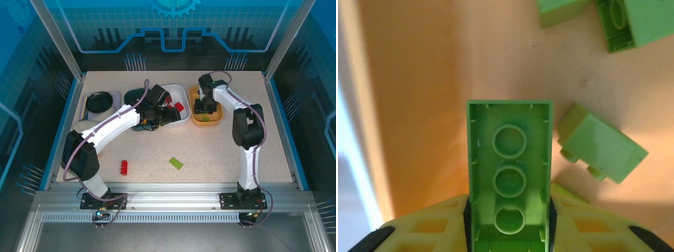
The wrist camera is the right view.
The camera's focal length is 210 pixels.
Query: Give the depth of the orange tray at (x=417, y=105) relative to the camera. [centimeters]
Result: about 8.6 centimeters
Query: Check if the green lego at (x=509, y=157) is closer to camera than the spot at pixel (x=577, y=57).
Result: yep
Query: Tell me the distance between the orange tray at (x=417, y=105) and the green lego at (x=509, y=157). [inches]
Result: about 1.8 inches
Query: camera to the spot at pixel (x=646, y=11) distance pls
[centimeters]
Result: about 7.4 centimeters
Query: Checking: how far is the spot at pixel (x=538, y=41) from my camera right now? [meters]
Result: about 0.111 meters
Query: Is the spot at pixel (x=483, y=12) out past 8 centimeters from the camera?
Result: yep
